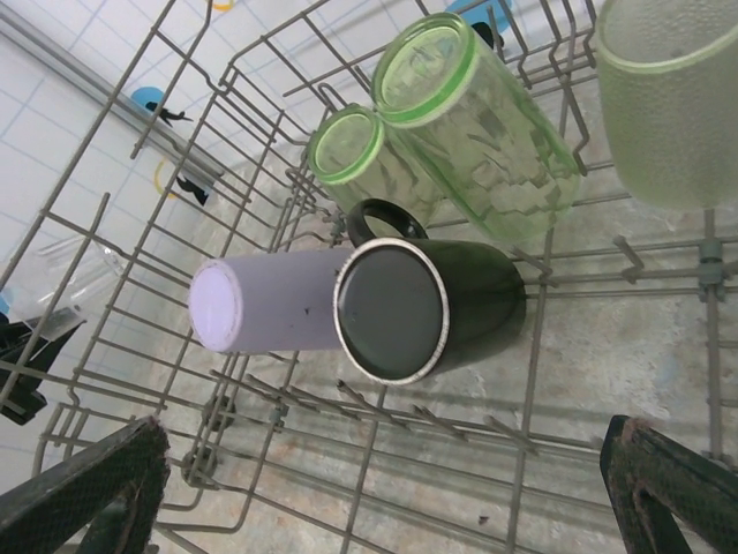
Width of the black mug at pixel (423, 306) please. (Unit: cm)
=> 11.6
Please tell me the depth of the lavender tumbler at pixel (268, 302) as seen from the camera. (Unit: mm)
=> 288
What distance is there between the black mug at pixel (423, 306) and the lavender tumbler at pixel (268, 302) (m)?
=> 0.110
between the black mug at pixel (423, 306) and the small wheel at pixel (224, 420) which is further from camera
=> small wheel
